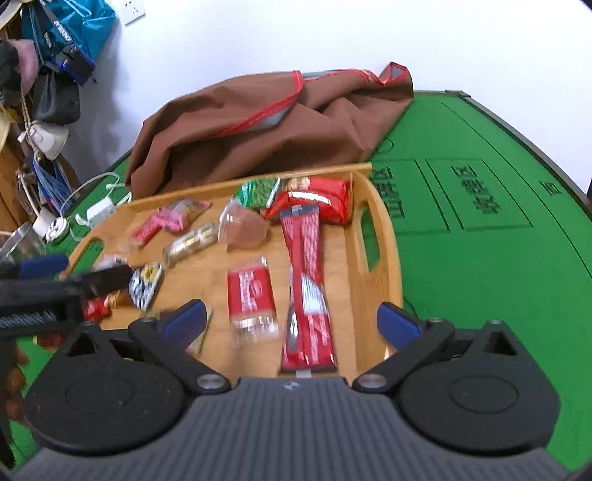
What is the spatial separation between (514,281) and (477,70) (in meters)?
0.720

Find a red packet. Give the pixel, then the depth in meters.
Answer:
(326, 202), 0.252 meters

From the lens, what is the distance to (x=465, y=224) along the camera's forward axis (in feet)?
0.809

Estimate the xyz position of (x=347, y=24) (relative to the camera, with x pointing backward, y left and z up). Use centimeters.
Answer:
(-55.5, -14.4, 55.2)

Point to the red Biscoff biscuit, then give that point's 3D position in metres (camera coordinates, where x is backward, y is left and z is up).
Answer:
(251, 292), at (-0.212, 0.032, -0.044)

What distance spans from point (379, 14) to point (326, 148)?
0.546 meters

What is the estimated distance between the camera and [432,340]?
73 mm

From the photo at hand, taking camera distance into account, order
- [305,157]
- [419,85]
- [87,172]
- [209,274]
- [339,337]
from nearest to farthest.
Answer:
[339,337]
[209,274]
[305,157]
[419,85]
[87,172]

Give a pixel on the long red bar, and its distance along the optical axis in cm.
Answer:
(305, 273), 20.0 cm

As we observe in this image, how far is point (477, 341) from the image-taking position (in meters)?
0.067

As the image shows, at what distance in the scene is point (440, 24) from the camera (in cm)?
49.6

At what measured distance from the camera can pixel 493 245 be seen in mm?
218

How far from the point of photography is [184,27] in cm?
58.8

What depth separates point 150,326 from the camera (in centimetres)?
8.0

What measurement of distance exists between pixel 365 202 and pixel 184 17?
776 mm

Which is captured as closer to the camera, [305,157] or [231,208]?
[231,208]

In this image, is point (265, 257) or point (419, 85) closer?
point (265, 257)

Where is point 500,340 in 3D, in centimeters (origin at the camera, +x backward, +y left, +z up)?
(-6.9, -7.0, -3.6)

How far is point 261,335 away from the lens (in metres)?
0.190

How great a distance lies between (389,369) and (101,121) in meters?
1.159
